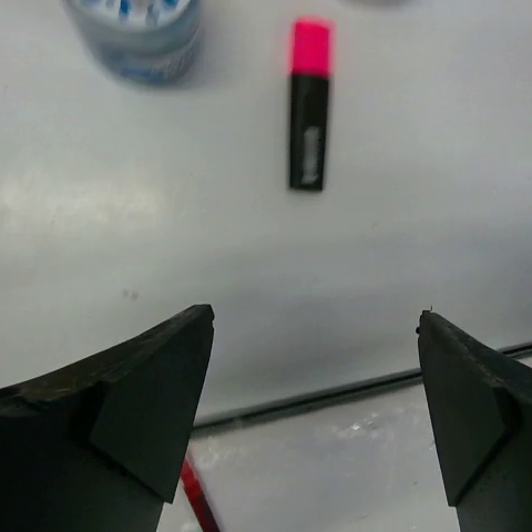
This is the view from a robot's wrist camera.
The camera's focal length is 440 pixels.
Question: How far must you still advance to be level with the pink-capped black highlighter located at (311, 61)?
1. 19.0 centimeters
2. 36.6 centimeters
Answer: 1. 19.0 centimeters

